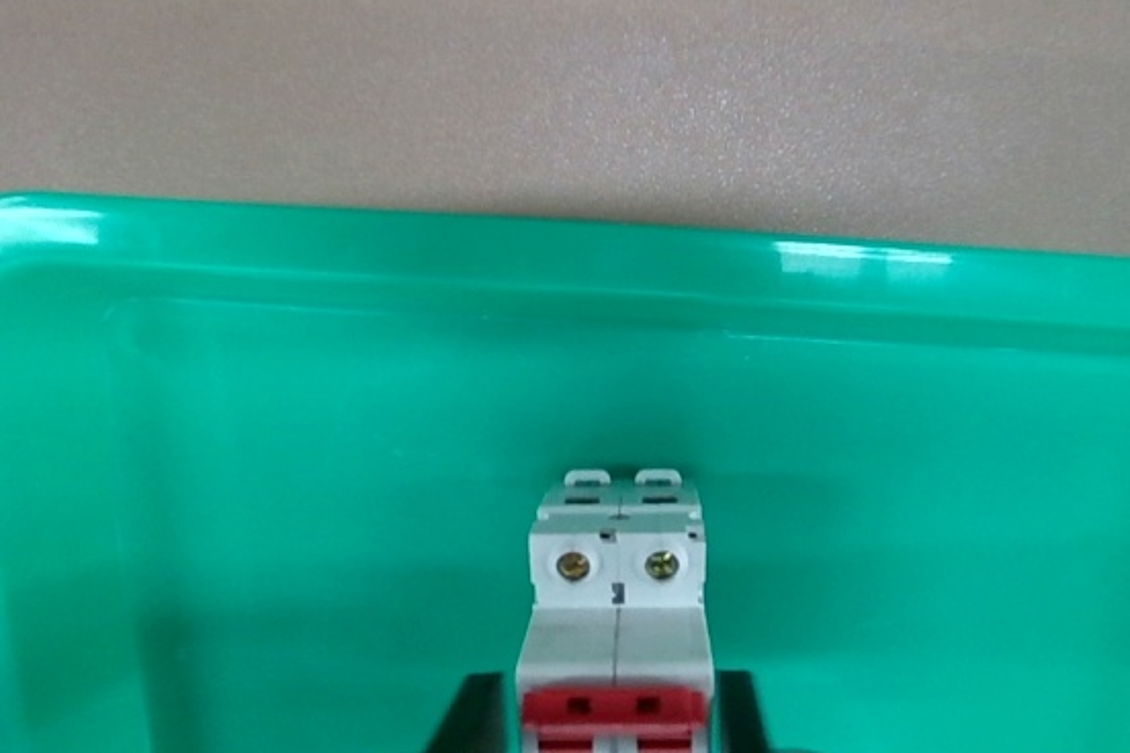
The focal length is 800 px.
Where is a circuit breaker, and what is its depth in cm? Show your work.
Position in the image: (617, 666)
Opposite edges: (516, 672), (710, 667)
Size in pixels = √((710 - 516)² + (672 - 667)²) = 194 px
Real size ≈ 3.5 cm
Depth = focal length · real size / size in pixels = 800 · 3.5 / 194 = 14.4 cm
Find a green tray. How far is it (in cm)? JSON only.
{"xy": [1004, 481], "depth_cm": 20.1}
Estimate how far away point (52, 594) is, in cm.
19.0
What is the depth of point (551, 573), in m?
0.160
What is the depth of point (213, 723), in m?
0.221
